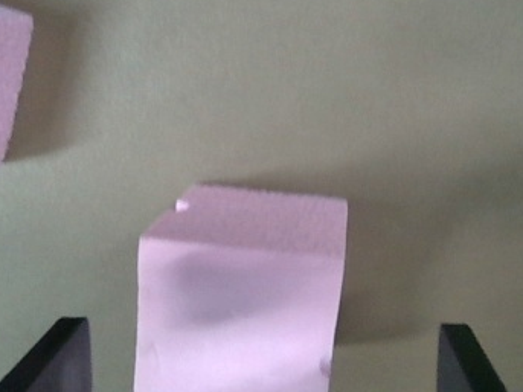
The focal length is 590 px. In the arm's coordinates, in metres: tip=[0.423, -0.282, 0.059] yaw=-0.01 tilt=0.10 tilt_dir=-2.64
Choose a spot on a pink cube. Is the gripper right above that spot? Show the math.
Pink cube: at (241, 314)
Spot straight below the gripper: (267, 345)
Offset right in the image ≈ -0.007 m
Offset up in the image ≈ 0.010 m
Image right, in the arm's axes = (cos(yaw), sin(yaw)) = (cos(-0.01), sin(-0.01)) = (1.000, -0.010)
Image up, in the arm's axes = (-sin(yaw), cos(yaw)) = (0.010, 1.000)
Move = offset right × image right + offset up × image up = -0.007 × (1.000, -0.010) + 0.010 × (0.010, 1.000) = (-0.007, 0.010) m
Target = tip + move = (0.423, -0.282) + (-0.007, 0.010) = (0.416, -0.272) m
Distance to move = √((-0.007)² + 0.010²) = 0.012 m
Lined up (within 0.02 m)? 0.012 < 0.02, so yes
